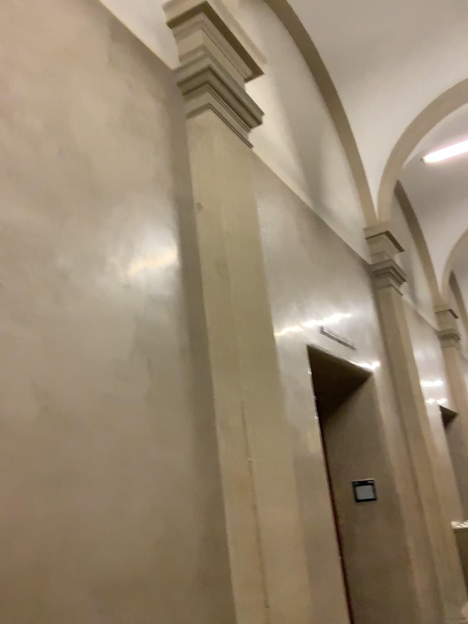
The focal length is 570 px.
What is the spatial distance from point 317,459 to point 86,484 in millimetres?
2197

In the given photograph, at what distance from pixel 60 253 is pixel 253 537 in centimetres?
163

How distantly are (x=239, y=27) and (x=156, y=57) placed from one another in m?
0.70

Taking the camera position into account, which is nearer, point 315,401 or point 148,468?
point 148,468

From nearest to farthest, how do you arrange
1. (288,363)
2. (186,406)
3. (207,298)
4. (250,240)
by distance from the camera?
(186,406)
(207,298)
(250,240)
(288,363)

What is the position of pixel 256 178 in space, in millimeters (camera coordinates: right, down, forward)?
(175, -1067, 4536)

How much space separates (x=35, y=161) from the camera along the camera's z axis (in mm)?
2324

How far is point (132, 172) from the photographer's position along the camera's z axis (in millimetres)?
2947

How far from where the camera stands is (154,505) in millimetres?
2466

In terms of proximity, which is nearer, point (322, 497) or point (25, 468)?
point (25, 468)

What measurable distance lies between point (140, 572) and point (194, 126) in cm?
260

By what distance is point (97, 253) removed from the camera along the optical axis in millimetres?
2526

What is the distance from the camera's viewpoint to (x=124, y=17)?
326 centimetres

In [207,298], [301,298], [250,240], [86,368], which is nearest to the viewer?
[86,368]

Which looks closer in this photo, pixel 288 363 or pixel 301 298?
pixel 288 363

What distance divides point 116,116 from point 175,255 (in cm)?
79

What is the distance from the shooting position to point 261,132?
475 cm

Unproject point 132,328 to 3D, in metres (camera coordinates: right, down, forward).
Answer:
(-0.47, 0.08, 2.63)

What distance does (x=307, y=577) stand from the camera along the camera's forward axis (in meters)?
3.52

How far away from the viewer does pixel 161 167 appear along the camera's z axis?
3244 mm

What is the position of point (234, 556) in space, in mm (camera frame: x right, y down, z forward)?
(2, 1166, 2738)

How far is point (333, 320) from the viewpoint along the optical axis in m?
4.74

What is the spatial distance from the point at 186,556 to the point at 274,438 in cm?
76
